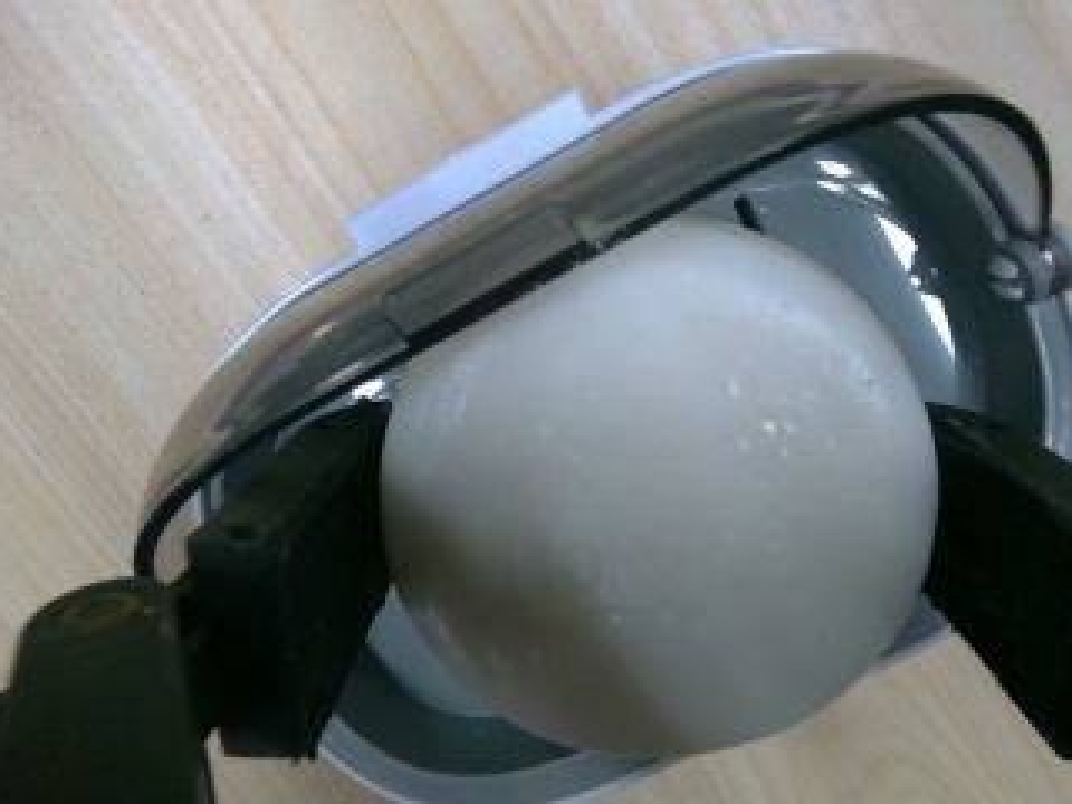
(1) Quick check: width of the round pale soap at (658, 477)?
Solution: 6.1 cm.
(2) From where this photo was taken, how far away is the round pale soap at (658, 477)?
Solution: 7.5 cm.
